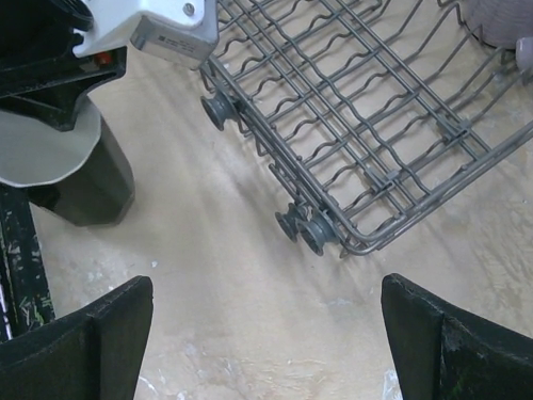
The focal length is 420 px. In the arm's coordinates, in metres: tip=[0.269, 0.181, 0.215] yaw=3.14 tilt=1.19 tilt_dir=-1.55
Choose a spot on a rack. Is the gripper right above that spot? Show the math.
Rack: pixel (360, 83)
Going straight down, the gripper lands at: (288, 330)
Error right in the picture ≈ 0.076 m
Error up in the picture ≈ 0.231 m
Picture right, in the arm's axes = (cos(yaw), sin(yaw)) = (cos(3.14), sin(3.14)) = (-1.000, 0.002)
Picture up, in the arm's axes = (-sin(yaw), cos(yaw)) = (-0.002, -1.000)
Move = error right · picture right + error up · picture up = 0.076 · (-1.000, 0.002) + 0.231 · (-0.002, -1.000) = (-0.076, -0.231) m
New position = tip + move = (0.269, 0.181) + (-0.076, -0.231) = (0.193, -0.050) m
Length of the move = √((-0.076)² + (-0.231)²) = 0.243 m
Lined up (within 0.02 m)? 0.243 ≥ 0.02, so no
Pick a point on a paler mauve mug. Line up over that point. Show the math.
Paler mauve mug: pixel (514, 13)
Going straight down, the gripper lands at: (288, 330)
Error right in the picture ≈ 0.200 m
Error up in the picture ≈ 0.254 m
Picture right, in the arm's axes = (cos(yaw), sin(yaw)) = (cos(3.14), sin(3.14)) = (-1.000, 0.002)
Picture up, in the arm's axes = (-sin(yaw), cos(yaw)) = (-0.002, -1.000)
Move = error right · picture right + error up · picture up = 0.200 · (-1.000, 0.002) + 0.254 · (-0.002, -1.000) = (-0.201, -0.254) m
New position = tip + move = (0.269, 0.181) + (-0.201, -0.254) = (0.068, -0.073) m
Length of the move = √((-0.201)² + (-0.254)²) = 0.324 m
Lined up already (within 0.02 m)? 0.324 ≥ 0.02, so no
